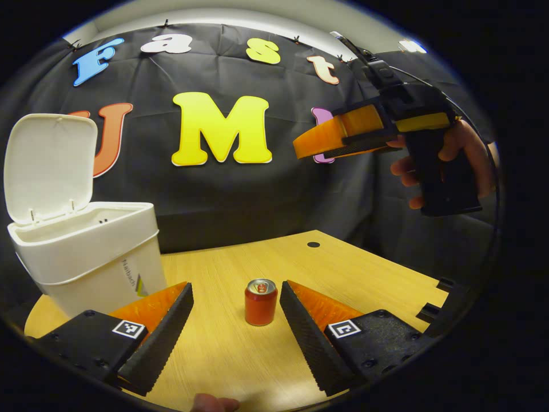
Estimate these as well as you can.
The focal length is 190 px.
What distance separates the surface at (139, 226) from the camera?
17.3 cm.

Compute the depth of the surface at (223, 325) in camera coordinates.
28.3 cm.

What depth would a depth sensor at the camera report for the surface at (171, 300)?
9.6 cm.

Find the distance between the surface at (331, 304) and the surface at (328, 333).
3.7 cm.

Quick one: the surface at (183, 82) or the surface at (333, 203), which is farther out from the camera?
The surface at (333, 203).

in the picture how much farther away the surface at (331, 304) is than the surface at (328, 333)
3.6 cm.

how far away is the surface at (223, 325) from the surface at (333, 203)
72.7 cm.

